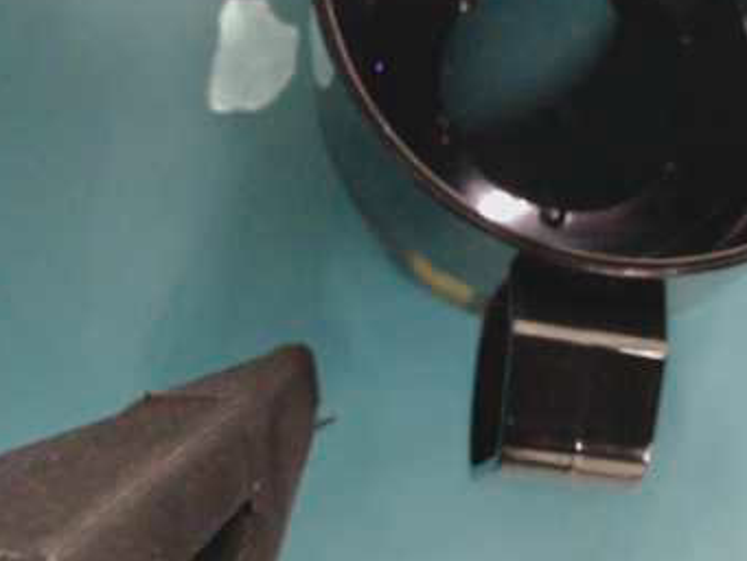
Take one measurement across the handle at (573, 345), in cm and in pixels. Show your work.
Physical size ≈ 2.2 cm
Edge pixels: (558, 469), (582, 273)
Size in the image = √((582 - 558)² + (469 - 273)²) = 197 px
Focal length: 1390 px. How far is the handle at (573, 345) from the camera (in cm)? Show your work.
Depth = focal length × physical size / size in the image = 1390 × 2.2 / 197 = 15.5 cm
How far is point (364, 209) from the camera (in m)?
0.20
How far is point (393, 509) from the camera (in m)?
0.20
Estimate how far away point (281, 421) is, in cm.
13.7
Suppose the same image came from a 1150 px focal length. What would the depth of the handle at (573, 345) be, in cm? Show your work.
Depth = focal length × physical size / size in the image = 1150 × 2.2 / 197 = 12.8 cm
